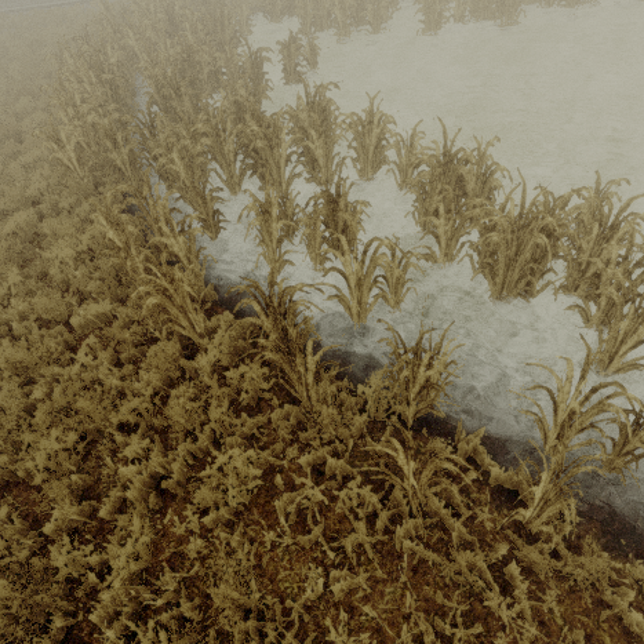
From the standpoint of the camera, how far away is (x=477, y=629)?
3900 millimetres

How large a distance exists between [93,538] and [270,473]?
2094mm

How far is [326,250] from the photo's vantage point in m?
5.48

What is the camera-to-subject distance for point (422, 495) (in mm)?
4699

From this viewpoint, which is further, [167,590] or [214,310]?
[214,310]

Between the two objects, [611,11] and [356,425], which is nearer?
[356,425]

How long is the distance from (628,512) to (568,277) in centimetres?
275

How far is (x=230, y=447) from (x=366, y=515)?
1741mm

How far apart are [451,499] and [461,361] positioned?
1.85 meters

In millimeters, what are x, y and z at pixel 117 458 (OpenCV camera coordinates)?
(-2577, 1691, 5594)

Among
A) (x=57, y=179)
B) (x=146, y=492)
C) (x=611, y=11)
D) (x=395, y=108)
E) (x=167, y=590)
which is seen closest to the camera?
(x=167, y=590)

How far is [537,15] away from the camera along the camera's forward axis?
1310cm

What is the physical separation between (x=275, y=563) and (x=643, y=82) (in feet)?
41.0

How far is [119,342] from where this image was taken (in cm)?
675

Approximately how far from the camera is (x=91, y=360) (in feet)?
21.7

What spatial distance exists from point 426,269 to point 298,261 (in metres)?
2.15

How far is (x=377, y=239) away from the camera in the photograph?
16.9 ft

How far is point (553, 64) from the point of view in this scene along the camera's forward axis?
1126 cm

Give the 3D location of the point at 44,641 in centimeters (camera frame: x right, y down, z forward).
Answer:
(-266, 303, 437)

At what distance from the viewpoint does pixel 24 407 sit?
5.99 metres

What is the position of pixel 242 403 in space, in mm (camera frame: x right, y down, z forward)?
(-1000, 979, 5508)

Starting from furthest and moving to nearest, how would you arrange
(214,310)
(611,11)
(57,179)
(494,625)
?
(611,11) > (57,179) > (214,310) > (494,625)
